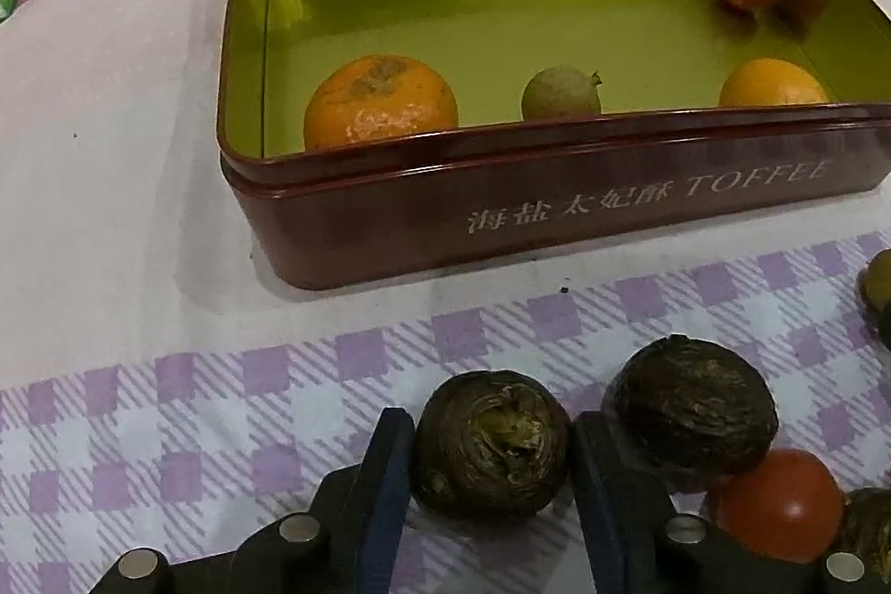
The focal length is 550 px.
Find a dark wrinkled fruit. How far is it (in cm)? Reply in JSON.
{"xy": [491, 454], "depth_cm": 10.5}
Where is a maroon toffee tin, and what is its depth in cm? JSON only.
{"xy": [576, 214], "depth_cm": 13.9}
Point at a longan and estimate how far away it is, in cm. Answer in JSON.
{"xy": [558, 93], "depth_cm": 15.0}
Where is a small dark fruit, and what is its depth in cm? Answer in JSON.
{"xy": [878, 530], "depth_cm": 10.0}
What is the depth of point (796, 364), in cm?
14.2
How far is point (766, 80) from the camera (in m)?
0.153
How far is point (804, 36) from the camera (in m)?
0.207
